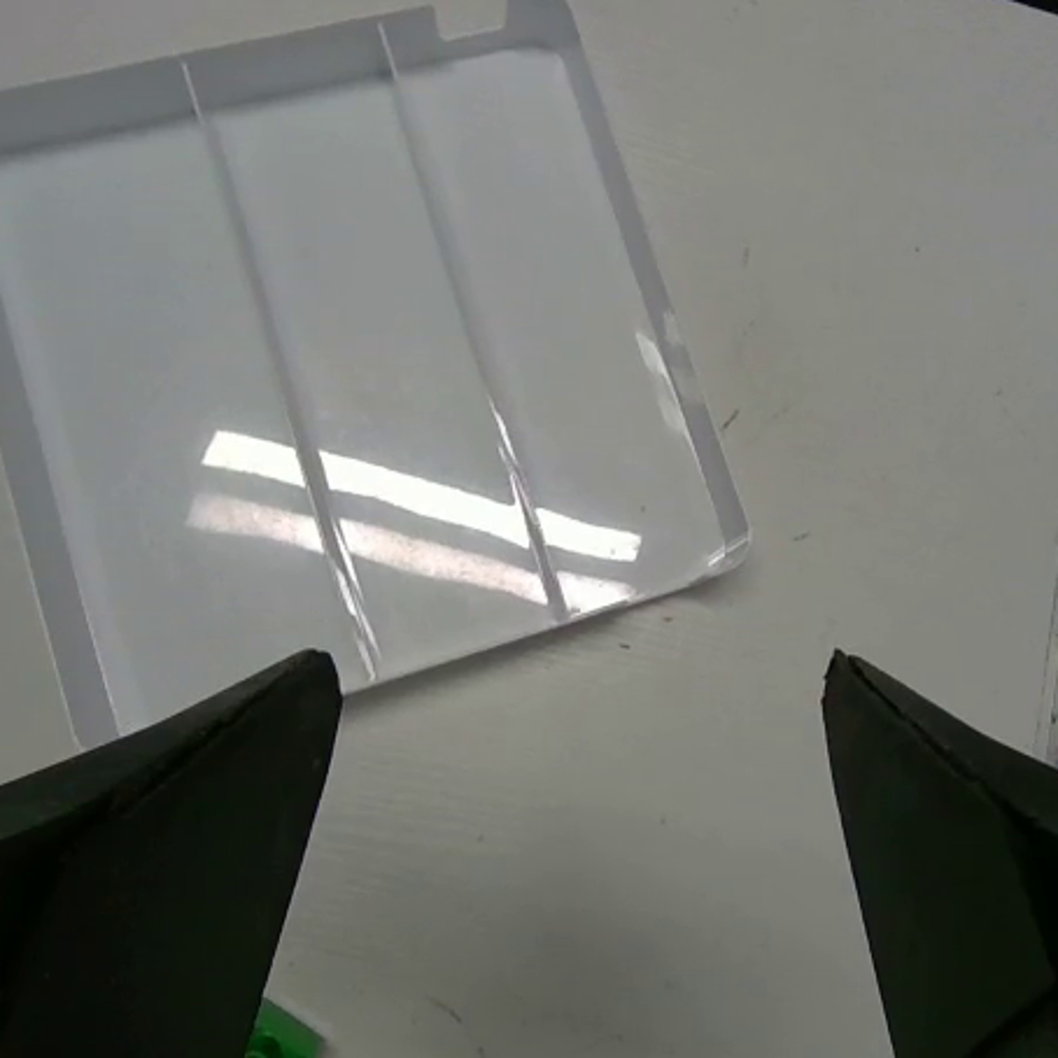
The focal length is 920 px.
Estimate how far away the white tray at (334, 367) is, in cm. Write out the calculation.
Real span ≈ 28.4 cm
Edge pixels: (0, 437), (654, 258)
Span in pixels = sqrt((654 - 0)^2 + (437 - 258)^2) = 678 px
Distance = focal length * real span / span in pixels = 920 * 28.4 / 678 = 38.5 cm
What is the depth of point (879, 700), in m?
0.12
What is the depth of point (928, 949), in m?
0.10
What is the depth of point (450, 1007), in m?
0.36
